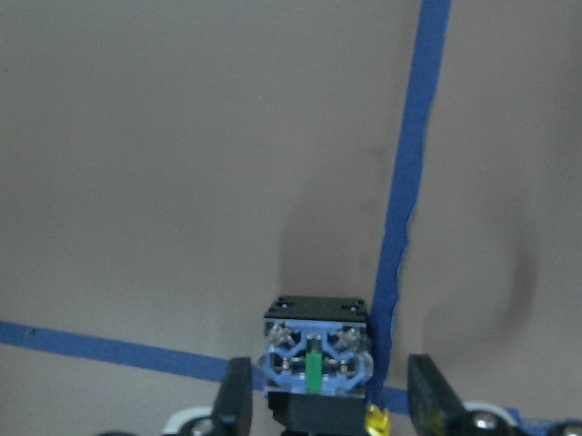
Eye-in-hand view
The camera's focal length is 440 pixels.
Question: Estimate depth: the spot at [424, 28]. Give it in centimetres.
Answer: 15.0 centimetres or so.

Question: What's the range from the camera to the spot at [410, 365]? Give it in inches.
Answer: It's roughly 5.9 inches from the lens.

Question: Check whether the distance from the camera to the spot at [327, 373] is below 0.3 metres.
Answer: yes

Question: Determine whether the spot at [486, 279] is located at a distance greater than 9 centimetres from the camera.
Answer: yes

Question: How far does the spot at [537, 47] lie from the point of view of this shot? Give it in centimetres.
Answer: Roughly 14.7 centimetres from the viewpoint.

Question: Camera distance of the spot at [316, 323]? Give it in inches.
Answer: Looks like 5.4 inches.

